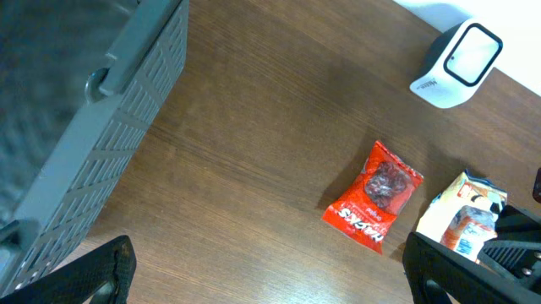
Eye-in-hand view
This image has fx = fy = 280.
The grey basket at (53, 214) is positioned to the gripper's left.
The approach depth from the fingertips to the red packet at (363, 212) is about 28.8 centimeters.
As far as I can tell, the grey basket at (53, 214) is 15.1 centimeters from the camera.
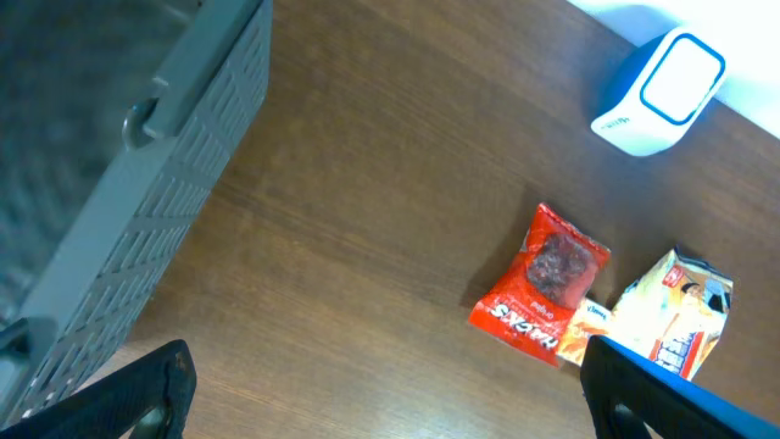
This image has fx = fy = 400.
The red packet at (524, 312) is positioned to the gripper's right.
The approach depth from the fingertips to the grey basket at (79, 304) is about 4.9 centimeters.
As far as I can tell, the red packet at (524, 312) is 44.7 centimeters from the camera.
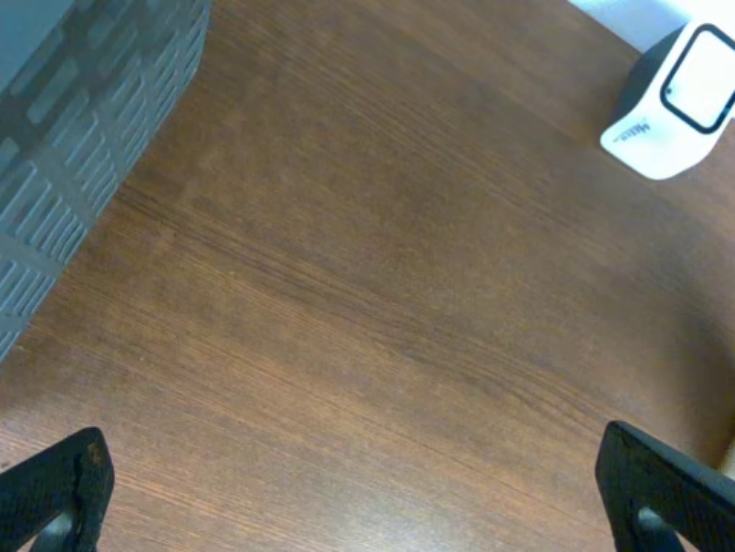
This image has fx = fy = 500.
The grey basket at (17, 114) is positioned to the gripper's left.
The approach depth from the fingertips to the grey basket at (17, 114) is about 9.5 centimeters.
